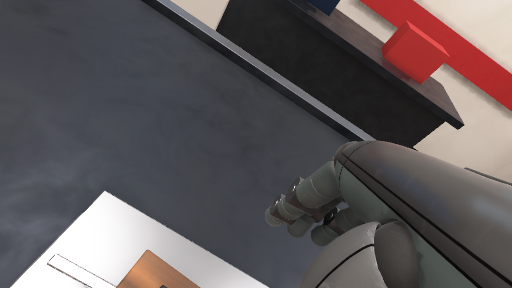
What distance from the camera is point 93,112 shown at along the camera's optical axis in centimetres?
42.9

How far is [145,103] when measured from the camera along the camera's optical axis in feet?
1.613

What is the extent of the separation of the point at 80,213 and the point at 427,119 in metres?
1.660

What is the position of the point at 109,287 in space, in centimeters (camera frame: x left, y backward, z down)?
(14.1, -28.5, 13.8)

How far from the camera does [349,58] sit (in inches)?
58.77

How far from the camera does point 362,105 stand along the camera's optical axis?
161.3cm

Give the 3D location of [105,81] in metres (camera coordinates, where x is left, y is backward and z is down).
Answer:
(0.243, -0.480, -0.101)

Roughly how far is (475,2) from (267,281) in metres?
2.601

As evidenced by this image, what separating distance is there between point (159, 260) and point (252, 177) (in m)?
0.244

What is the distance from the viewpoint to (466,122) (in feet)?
8.526

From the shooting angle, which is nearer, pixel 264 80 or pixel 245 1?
pixel 264 80

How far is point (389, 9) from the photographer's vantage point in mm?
2244

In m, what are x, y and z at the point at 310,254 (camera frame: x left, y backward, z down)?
(-0.084, -0.456, 0.170)

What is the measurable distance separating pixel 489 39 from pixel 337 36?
1.602 metres

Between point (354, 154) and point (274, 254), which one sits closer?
point (354, 154)

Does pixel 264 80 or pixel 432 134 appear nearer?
pixel 264 80

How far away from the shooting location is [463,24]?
2204mm

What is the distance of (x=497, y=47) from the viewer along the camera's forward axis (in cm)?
222.8

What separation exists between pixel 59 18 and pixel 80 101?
0.206m

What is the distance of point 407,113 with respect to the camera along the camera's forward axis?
1.571m

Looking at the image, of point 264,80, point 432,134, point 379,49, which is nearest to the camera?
point 264,80

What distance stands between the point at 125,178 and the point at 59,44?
0.273 m

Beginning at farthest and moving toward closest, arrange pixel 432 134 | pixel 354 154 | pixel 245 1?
pixel 432 134
pixel 245 1
pixel 354 154
